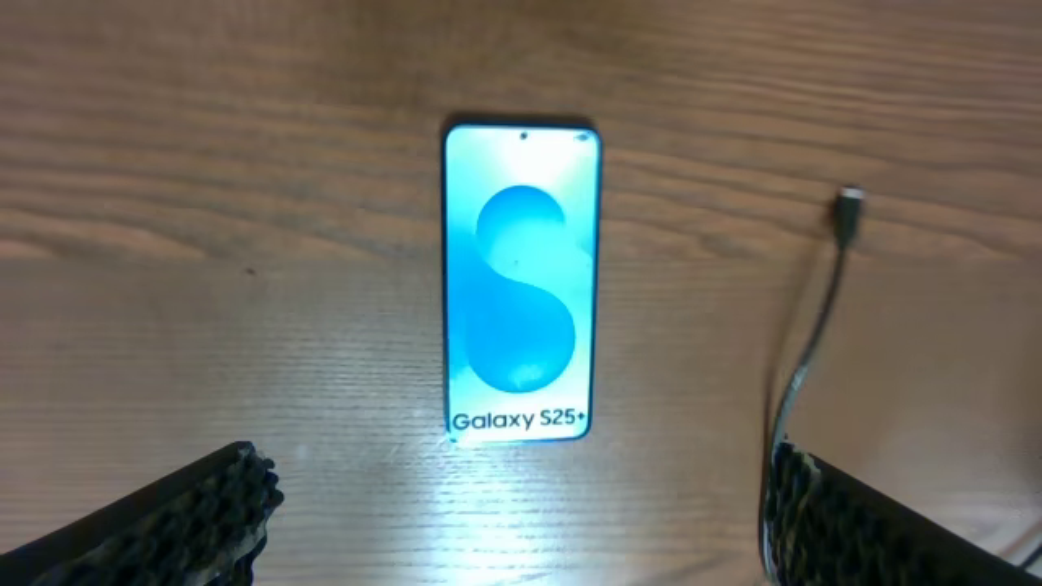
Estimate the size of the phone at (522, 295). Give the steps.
Actual size ≈ 15.6 cm
Edges: (522, 121), (522, 440)
Size in pixels = 440 − 121 = 319 px
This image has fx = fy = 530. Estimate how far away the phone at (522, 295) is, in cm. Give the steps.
Depth = focal length × actual size / size in pixels = 530 × 15.6 / 319 = 25.9 cm
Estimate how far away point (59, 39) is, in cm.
21.3
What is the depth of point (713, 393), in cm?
29.2
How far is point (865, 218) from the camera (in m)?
0.287
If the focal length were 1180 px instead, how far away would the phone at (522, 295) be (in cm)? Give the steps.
Depth = focal length × actual size / size in pixels = 1180 × 15.6 / 319 = 57.7 cm
